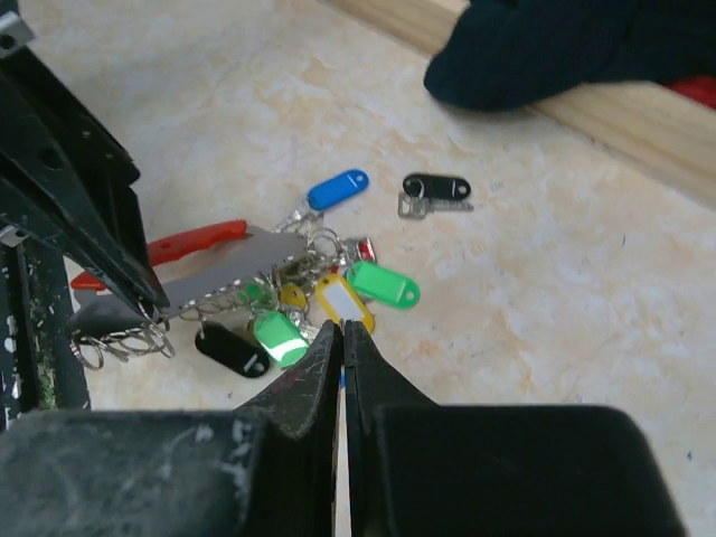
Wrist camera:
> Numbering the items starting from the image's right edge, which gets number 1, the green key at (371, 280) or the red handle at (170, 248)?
the green key
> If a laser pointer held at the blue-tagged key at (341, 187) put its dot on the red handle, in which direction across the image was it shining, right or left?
left
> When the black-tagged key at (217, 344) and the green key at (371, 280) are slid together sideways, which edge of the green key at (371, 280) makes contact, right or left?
left
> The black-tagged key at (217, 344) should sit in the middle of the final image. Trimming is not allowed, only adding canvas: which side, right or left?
left
